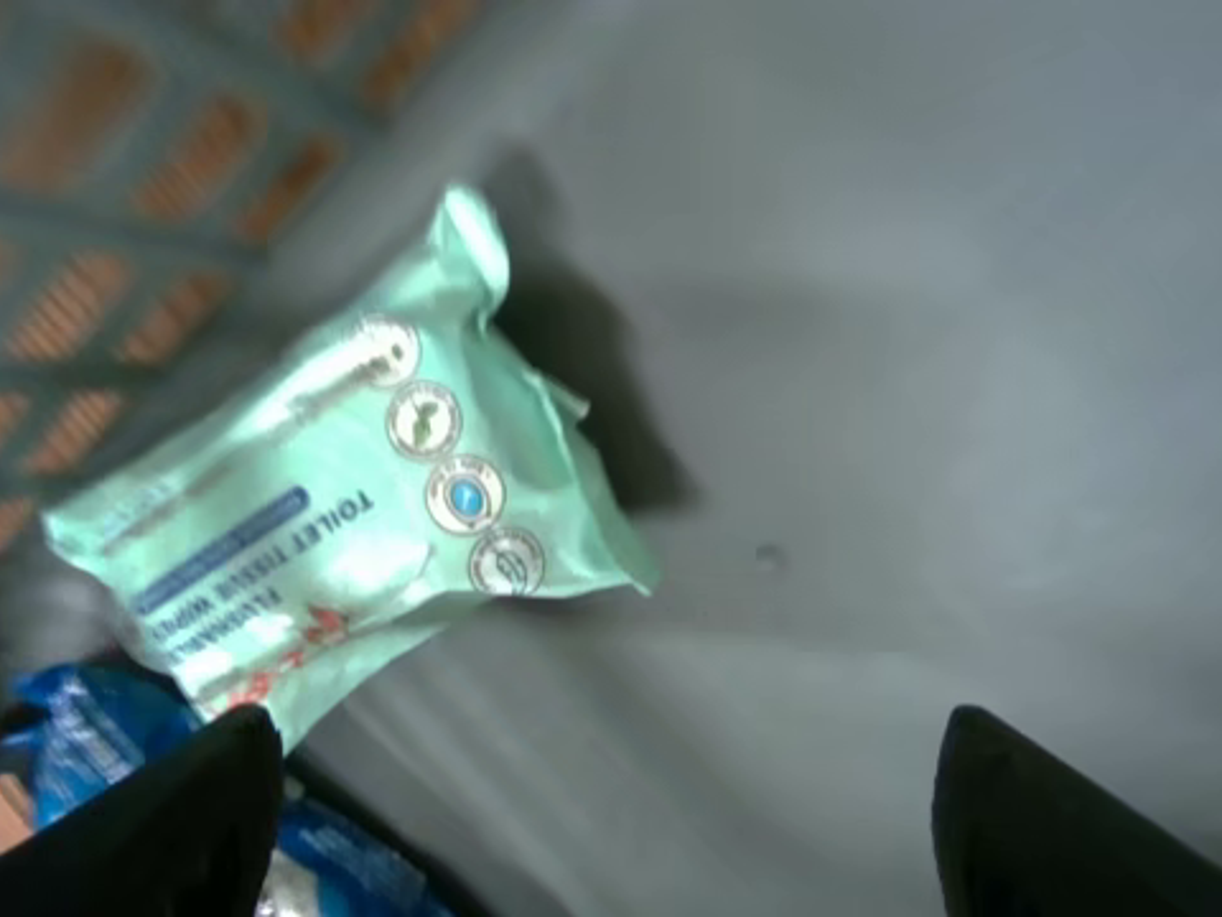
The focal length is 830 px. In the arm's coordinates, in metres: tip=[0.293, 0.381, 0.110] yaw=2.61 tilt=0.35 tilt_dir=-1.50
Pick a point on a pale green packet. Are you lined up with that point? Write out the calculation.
Pale green packet: at (385, 492)
Going straight down, the gripper lands at: (673, 557)
Offset right in the picture ≈ -0.049 m
Offset up in the picture ≈ 0.019 m
Picture right, in the arm's axes = (cos(yaw), sin(yaw)) = (cos(2.61), sin(2.61)) = (-0.862, 0.507)
Picture up, in the arm's axes = (-sin(yaw), cos(yaw)) = (-0.507, -0.862)
Move = offset right × picture right + offset up × picture up = -0.049 × (-0.862, 0.507) + 0.019 × (-0.507, -0.862) = (0.033, -0.041) m
Target = tip + move = (0.293, 0.381) + (0.033, -0.041) = (0.326, 0.340) m
Distance to move = √(0.033² + (-0.041)²) = 0.053 m
Lined up (within 0.02 m)? 0.053 ≥ 0.02, so no
